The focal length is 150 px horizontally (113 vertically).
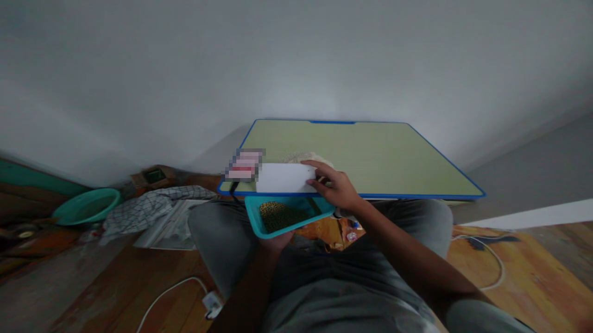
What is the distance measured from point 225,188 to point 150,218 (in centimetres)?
85.5

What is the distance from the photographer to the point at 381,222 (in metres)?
0.265

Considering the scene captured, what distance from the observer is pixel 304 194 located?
0.318 metres

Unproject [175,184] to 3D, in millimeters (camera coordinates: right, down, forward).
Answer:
(-898, 161, 1035)

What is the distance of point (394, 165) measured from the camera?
494 millimetres

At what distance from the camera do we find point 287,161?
1.338 feet

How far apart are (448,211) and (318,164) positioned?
0.468 m

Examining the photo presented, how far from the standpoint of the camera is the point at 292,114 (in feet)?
2.107

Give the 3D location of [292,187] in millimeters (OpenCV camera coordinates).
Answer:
(-22, 58, 318)

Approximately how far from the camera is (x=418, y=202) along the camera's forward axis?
47.4cm

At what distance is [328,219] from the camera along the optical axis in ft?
3.074

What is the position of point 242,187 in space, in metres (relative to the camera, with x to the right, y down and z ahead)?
(-0.139, 0.063, 0.338)

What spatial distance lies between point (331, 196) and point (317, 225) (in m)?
0.769

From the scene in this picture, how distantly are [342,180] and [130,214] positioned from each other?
1.208 m

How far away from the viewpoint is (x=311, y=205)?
16.94 inches

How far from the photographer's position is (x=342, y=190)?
0.890ft

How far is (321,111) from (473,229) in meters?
1.264
